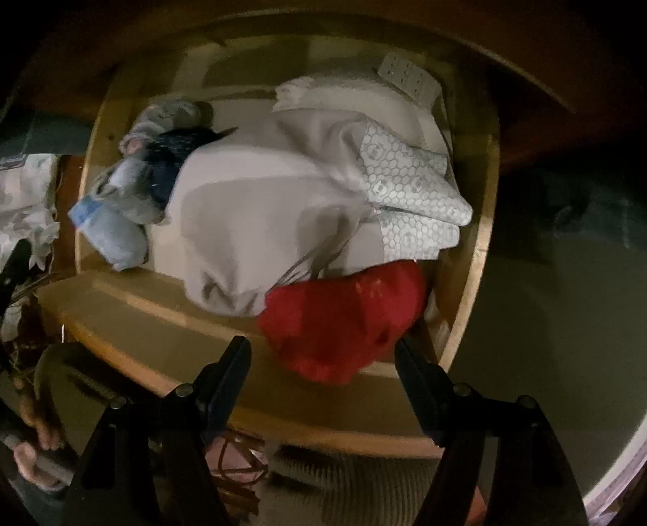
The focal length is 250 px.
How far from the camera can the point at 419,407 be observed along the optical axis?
3.01 inches

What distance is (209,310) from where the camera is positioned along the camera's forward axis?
125mm

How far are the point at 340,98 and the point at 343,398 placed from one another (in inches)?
6.89

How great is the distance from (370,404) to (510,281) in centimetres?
25.2

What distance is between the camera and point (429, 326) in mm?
187

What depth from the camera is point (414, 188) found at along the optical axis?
4.44 inches

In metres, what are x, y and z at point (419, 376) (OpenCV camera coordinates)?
(0.036, 0.037, 0.082)

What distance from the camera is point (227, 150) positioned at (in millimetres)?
105

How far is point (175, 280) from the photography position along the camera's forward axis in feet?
0.740

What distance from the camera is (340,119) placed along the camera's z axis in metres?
0.104

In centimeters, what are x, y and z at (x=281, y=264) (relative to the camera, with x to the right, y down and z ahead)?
(-1.9, -0.5, 11.4)

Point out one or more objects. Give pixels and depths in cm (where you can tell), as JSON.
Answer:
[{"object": "open drawer", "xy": [466, 306], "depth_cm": 14.0}, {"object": "pale grey garment", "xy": [251, 219], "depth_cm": 10.8}, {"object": "red underwear", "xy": [344, 320]}]

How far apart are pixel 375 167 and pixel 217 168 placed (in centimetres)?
7.6

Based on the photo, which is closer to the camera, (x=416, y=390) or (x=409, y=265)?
(x=416, y=390)

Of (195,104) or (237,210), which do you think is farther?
(195,104)

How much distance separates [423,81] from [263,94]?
145mm

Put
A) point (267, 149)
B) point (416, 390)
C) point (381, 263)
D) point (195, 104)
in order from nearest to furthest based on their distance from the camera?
point (416, 390) < point (267, 149) < point (381, 263) < point (195, 104)

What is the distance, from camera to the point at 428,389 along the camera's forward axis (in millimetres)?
74
